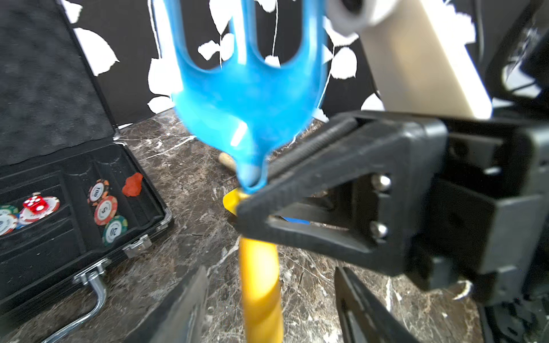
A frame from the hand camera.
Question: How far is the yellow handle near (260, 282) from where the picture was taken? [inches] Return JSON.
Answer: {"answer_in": 3.8}

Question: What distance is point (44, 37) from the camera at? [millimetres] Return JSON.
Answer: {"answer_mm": 263}

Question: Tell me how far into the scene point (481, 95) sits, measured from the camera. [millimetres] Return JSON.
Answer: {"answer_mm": 74}

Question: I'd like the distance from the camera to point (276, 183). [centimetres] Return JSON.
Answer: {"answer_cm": 9.0}

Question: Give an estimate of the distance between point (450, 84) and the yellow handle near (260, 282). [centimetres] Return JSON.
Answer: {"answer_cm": 11.8}

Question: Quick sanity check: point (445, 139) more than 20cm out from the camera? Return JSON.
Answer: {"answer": false}

